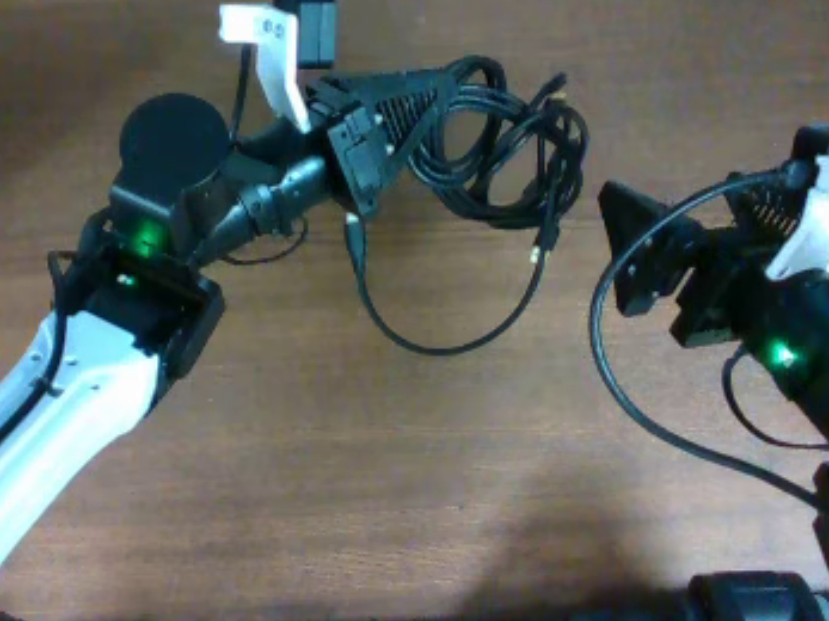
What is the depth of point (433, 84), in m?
0.66
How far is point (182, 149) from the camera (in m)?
0.55
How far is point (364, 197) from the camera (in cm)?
61.8
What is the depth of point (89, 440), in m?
0.54
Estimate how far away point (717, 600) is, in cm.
69.7
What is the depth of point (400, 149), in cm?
65.9
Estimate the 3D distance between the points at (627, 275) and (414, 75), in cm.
17.2
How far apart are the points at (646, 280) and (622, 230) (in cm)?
4.9
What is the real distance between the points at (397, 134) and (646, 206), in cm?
15.7
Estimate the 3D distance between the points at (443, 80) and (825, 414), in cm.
28.2
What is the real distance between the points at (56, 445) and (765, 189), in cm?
44.1
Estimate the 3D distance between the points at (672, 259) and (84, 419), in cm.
31.1
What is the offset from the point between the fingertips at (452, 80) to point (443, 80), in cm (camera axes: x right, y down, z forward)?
-0.7, 0.1, -0.9
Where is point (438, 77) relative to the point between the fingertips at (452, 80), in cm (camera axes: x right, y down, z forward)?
-1.0, 0.0, -1.1
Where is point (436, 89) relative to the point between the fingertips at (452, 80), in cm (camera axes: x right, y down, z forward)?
-1.1, 0.7, -0.9
